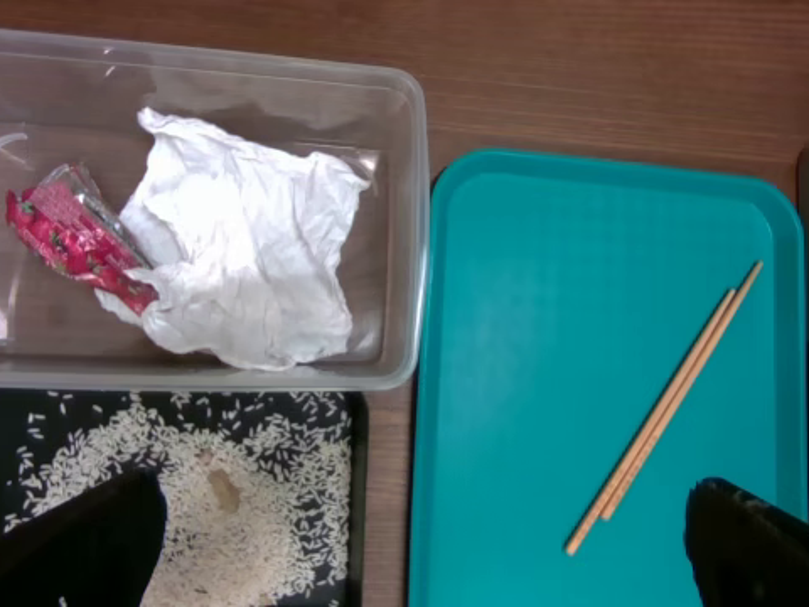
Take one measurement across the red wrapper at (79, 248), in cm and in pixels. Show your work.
Physical span ≈ 4.9 cm
Edge pixels: (51, 267), (119, 223)
Span in the image = sqrt((119 - 51)^2 + (267 - 223)^2) = 81 px
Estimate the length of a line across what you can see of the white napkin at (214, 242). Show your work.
Physical span ≈ 14.6 cm
Edge pixels: (122, 220), (333, 271)
Span in the image = sqrt((333 - 122)^2 + (271 - 220)^2) = 217 px
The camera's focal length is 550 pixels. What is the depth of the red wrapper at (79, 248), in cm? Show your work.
Depth = focal length * physical span / span in the image = 550 * 4.9 / 81 = 33.3 cm
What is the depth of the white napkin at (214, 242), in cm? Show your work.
Depth = focal length * physical span / span in the image = 550 * 14.6 / 217 = 37.0 cm
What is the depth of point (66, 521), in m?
0.071
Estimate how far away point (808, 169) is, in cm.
45.6
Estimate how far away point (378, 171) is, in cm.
41.0
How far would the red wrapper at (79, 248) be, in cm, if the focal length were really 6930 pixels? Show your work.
Depth = focal length * physical span / span in the image = 6930 * 4.9 / 81 = 419.2 cm
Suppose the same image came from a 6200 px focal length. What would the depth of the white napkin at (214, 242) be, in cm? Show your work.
Depth = focal length * physical span / span in the image = 6200 * 14.6 / 217 = 417.1 cm
